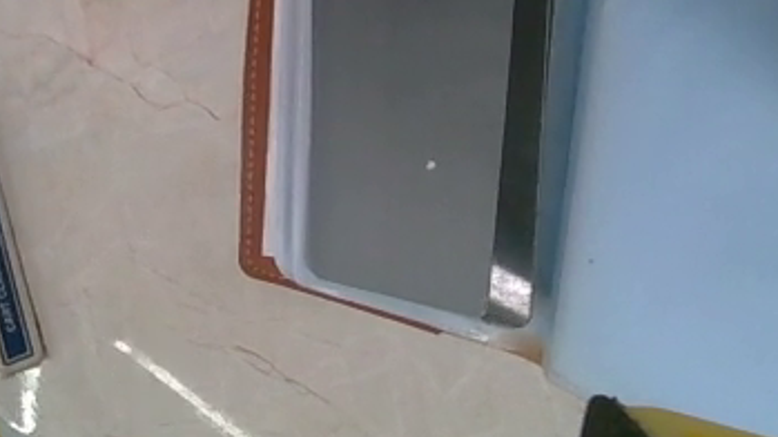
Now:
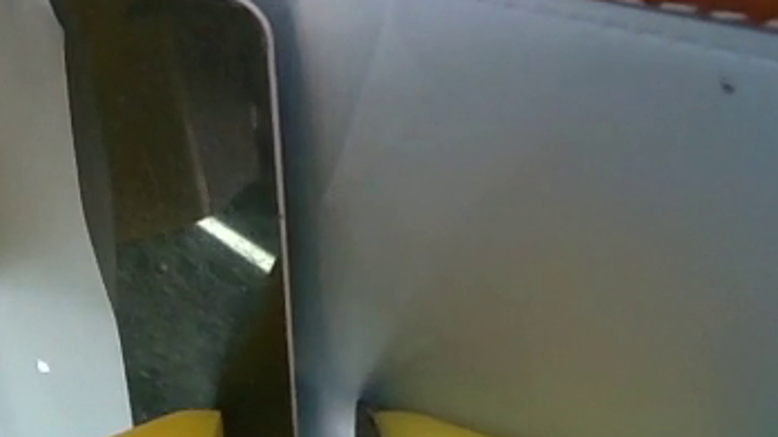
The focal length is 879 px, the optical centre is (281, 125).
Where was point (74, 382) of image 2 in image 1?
[430, 185]
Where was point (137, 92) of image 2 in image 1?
out of view
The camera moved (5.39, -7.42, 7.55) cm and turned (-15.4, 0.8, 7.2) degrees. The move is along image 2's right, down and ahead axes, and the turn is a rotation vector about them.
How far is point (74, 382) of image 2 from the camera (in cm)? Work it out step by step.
In image 1: (430, 185)
Lens distortion: small
Without the rotation = (430, 185) rotated by (15.4, -0.8, -7.2) degrees = (412, -72)
Disparity in y = -72 - 382 = -454 px
Pixels from centre = -72 - 125 = -197 px
Depth = (focal length * move down - pixels from centre * move ahead) / disparity = (879 * (-7.42) - (-197) * 7.55) / (-454) = (-6522.18 - (-1487.35)) / (-454) = -5034.83 / (-454) = 11.1 cm
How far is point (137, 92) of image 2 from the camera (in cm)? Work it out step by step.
In image 1: out of view, so can't triangulate
Depth: about 8.3 cm
